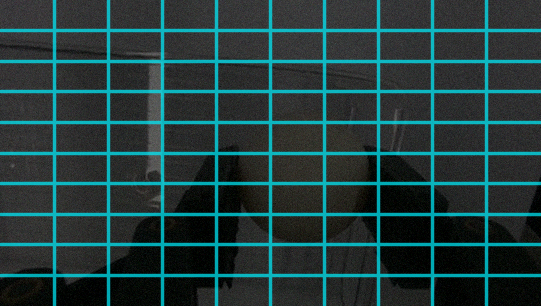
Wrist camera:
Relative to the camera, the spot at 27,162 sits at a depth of 21.2 centimeters.
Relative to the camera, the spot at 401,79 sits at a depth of 19.3 centimeters.
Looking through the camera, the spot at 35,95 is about 19.9 centimeters away.
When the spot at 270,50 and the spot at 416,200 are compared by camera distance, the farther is the spot at 270,50.
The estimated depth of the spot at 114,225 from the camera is 22.4 centimeters.
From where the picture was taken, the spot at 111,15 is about 18.6 centimeters away.
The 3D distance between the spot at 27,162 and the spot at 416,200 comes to 24.4 centimeters.
